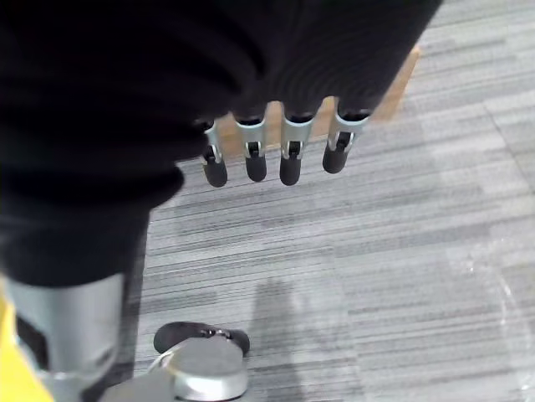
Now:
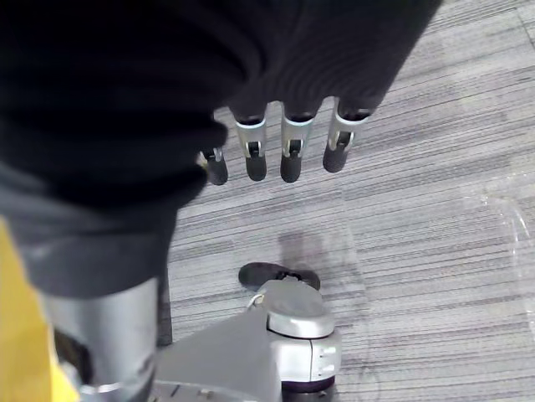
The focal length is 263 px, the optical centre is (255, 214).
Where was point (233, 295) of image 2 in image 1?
hidden
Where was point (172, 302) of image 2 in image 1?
[138, 362]
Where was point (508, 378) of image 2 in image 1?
out of view
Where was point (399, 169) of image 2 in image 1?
[388, 231]
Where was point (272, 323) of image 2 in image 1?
moved
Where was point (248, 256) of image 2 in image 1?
[231, 311]
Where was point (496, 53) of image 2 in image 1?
[468, 135]
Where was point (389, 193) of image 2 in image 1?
[379, 254]
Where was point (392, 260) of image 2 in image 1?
[383, 324]
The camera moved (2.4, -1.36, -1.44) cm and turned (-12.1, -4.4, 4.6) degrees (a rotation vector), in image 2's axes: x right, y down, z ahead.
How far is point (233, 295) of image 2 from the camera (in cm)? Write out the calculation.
Match in image 1: hidden, so can't triangulate
Depth ≈ 62.7 cm
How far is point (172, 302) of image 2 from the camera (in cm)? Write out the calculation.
Match in image 1: (138, 362)
Lens distortion: small
Without the rotation = (138, 362) rotated by (12.1, 4.4, -4.6) degrees = (179, 300)
Disparity in x = 179 - 172 = 7 px, too small to triangulate
Depth ≈ 66.6 cm
